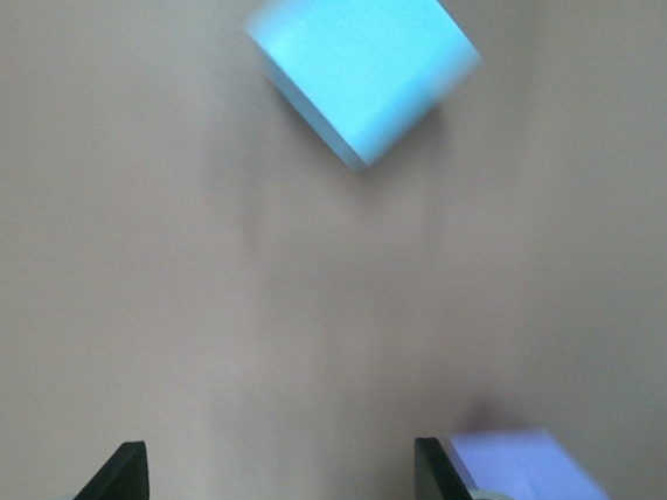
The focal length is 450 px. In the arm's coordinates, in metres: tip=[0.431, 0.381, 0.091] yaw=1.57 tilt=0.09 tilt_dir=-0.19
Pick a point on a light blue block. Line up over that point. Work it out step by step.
Light blue block: at (361, 67)
Where the gripper would land: (293, 354)
Error right in the image ≈ 0.031 m
Error up in the image ≈ 0.136 m
Image right, in the arm's axes = (cos(yaw), sin(yaw)) = (cos(1.57), sin(1.57)) = (0.001, 1.000)
Image up, in the arm's axes = (-sin(yaw), cos(yaw)) = (-1.000, 0.001)
Move = error right · image right + error up · image up = 0.031 · (0.001, 1.000) + 0.136 · (-1.000, 0.001) = (-0.136, 0.031) m
Goal = tip + move = (0.431, 0.381) + (-0.136, 0.031) = (0.295, 0.412) m
Distance to move = √((-0.136)² + 0.031²) = 0.139 m
Already lined up (within 0.02 m)? 0.139 ≥ 0.02, so no
